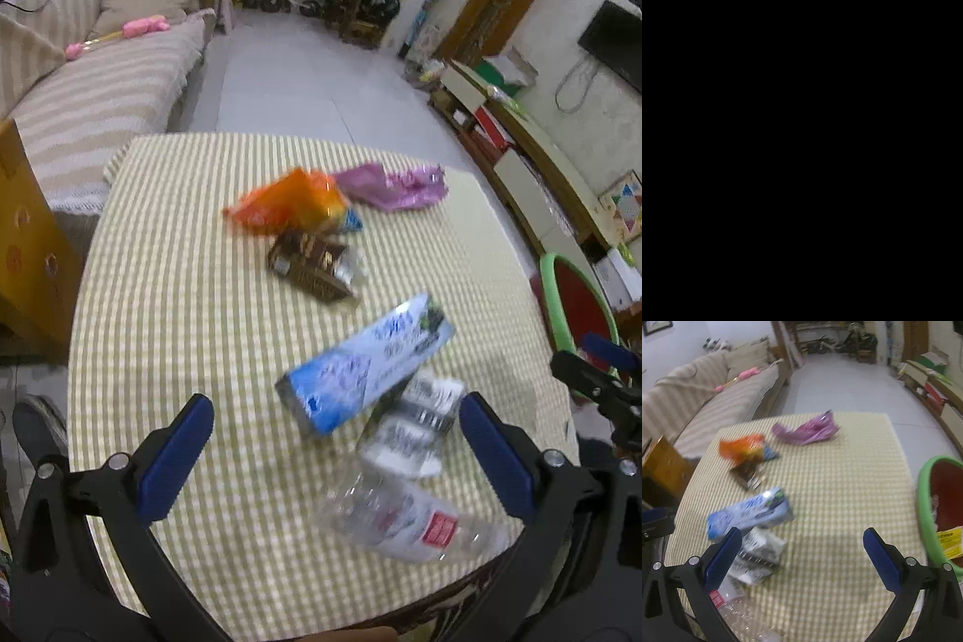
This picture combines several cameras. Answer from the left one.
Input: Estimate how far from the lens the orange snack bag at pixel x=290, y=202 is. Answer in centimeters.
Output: Roughly 22 centimetres from the viewpoint.
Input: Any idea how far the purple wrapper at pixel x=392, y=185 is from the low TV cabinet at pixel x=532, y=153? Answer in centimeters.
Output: I'd say 132 centimetres.
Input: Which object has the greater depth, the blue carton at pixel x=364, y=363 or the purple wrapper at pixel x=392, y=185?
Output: My answer is the purple wrapper.
